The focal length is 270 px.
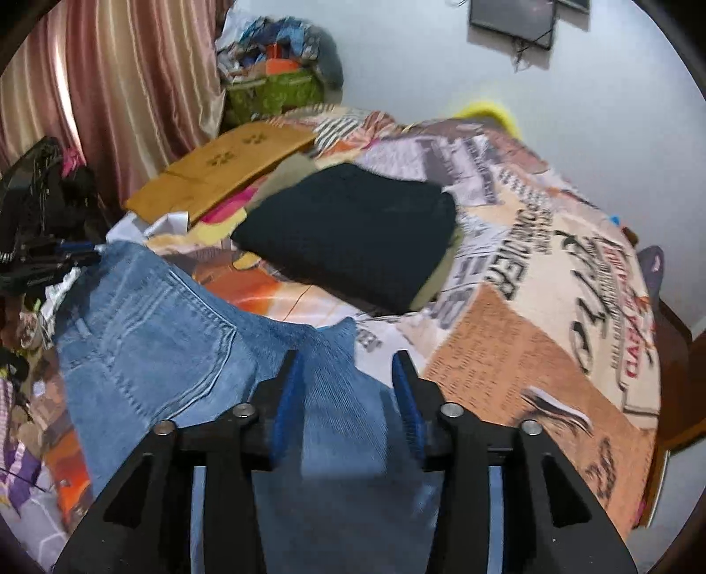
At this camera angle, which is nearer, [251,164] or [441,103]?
[251,164]

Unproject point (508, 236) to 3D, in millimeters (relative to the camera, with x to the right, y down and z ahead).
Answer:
(240, -84, 345)

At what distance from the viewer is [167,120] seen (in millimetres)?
1069

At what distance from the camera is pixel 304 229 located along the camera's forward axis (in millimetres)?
314

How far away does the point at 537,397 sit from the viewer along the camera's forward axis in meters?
0.200

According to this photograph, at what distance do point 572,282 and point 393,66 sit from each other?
1454 mm

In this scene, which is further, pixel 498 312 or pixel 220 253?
pixel 220 253

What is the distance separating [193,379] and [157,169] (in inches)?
61.82

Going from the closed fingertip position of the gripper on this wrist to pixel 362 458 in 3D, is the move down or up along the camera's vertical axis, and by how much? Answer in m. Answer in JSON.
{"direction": "down", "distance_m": 0.044}

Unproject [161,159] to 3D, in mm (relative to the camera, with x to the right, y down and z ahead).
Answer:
(-1034, -752, 1146)

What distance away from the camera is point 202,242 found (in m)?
0.358

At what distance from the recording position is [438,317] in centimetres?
23.7

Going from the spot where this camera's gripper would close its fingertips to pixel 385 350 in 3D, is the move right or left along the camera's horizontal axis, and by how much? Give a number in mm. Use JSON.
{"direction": "right", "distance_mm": 31}

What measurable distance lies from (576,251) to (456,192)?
243mm

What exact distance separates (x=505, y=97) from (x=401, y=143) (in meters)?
0.953

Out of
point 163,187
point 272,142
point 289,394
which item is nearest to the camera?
point 289,394

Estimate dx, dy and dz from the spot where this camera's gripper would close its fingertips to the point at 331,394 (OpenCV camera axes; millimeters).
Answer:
(-9, 18, 13)

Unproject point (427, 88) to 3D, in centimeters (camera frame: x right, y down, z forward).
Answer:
(43.3, -107.0, 108.7)

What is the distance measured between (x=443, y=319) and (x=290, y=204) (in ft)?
0.773

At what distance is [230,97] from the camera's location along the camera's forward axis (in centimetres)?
122.4

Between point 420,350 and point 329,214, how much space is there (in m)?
0.199

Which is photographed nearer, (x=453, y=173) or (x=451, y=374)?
(x=451, y=374)

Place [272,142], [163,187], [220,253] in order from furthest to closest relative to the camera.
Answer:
1. [272,142]
2. [163,187]
3. [220,253]

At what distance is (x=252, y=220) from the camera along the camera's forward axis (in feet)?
1.106

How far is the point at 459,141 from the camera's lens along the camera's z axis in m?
0.514

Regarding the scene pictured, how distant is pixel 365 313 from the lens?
0.273 meters

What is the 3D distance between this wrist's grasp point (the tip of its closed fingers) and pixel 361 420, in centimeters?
3.1
